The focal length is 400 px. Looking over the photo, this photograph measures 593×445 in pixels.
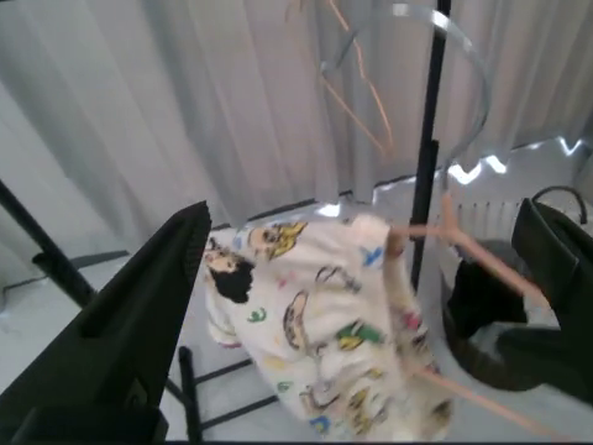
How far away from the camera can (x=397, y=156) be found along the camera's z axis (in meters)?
1.663

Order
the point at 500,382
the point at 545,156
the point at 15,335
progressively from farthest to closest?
the point at 545,156
the point at 15,335
the point at 500,382

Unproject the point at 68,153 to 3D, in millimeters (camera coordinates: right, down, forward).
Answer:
(-717, -217, 1322)

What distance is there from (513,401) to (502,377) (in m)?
0.112

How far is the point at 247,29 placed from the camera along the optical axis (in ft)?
3.936

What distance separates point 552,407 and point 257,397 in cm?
85.1

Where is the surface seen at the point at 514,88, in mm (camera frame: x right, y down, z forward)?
(856, -527, 1494)

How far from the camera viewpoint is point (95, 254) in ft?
5.377

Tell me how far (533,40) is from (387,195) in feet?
2.580

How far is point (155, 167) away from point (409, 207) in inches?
39.54

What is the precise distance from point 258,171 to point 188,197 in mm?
288

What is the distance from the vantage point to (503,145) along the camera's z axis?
1680 millimetres

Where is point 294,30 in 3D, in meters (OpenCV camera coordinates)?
(-0.004, -0.591, 1.232)

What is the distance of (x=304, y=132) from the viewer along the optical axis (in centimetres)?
152.7

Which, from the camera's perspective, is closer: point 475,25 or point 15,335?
point 475,25

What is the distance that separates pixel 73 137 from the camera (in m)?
1.308

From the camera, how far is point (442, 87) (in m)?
1.474

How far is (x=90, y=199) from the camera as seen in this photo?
1421mm

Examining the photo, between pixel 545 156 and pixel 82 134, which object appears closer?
pixel 82 134

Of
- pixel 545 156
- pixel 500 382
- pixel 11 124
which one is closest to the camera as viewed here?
pixel 500 382

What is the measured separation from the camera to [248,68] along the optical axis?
4.275 feet

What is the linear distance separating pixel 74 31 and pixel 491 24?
4.153 ft

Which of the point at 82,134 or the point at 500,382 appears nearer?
the point at 500,382
